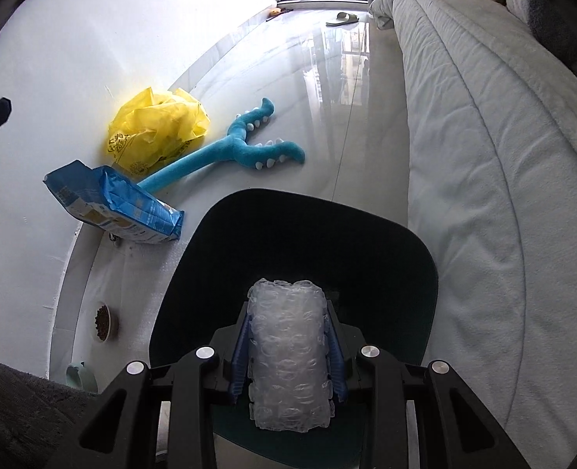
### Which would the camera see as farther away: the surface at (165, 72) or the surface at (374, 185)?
surface at (165, 72)

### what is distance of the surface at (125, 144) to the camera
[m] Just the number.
0.544

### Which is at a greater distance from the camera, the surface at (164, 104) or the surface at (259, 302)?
surface at (164, 104)

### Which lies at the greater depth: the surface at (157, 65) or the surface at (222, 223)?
surface at (157, 65)

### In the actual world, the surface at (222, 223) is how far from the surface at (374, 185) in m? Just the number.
0.405

